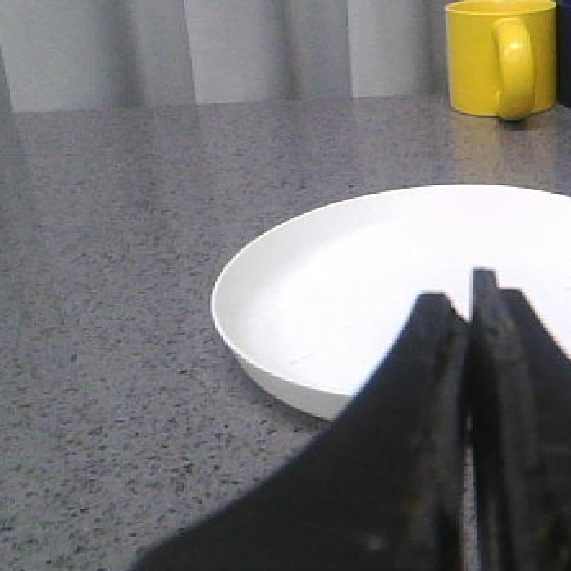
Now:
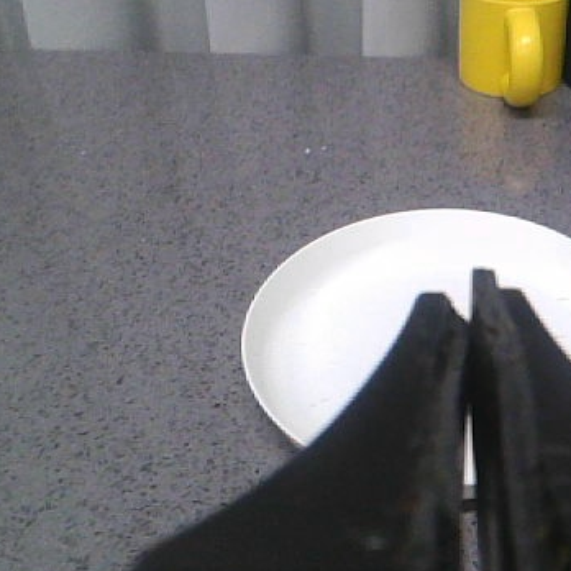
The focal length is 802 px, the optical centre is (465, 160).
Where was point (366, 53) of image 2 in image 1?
[355, 94]
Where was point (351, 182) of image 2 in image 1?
[339, 187]
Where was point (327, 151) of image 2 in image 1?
[314, 165]
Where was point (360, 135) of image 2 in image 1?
[348, 152]
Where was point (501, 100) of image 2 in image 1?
[495, 118]
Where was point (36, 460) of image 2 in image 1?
out of view
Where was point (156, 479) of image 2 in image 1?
[108, 443]
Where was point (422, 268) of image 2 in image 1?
[420, 248]
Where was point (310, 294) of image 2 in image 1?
[293, 270]
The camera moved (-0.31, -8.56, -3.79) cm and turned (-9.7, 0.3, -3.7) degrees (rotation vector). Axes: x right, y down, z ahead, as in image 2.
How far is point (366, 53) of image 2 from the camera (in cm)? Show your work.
Same point in image 1: (355, 94)
Lens distortion: small
Corrected for the turn = (355, 94) rotated by (9.7, -0.3, 3.7) degrees = (356, -53)
Shift in y = -53 - 53 = -106 px
Pixels from centre = -53 - 160 = -213 px
Depth = (focal length * move down - pixels from centre * move ahead) / shift = (802 * (-8.56) - (-213) * (-3.79)) / (-106) = (-6865.12 - 807.27) / (-106) = -7672.39 / (-106) = 72.4 cm
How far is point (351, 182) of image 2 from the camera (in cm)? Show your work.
Same point in image 1: (339, 187)
Lens distortion: small
Corrected for the turn = (339, 187) rotated by (9.7, -0.3, 3.7) degrees = (336, 42)
Shift in y = 42 - 182 = -140 px
Pixels from centre = 42 - 160 = -118 px
Depth = (focal length * move down - pixels from centre * move ahead) / shift = (802 * (-8.56) - (-118) * (-3.79)) / (-140) = (-6865.12 - 447.22) / (-140) = -7312.34 / (-140) = 52.2 cm
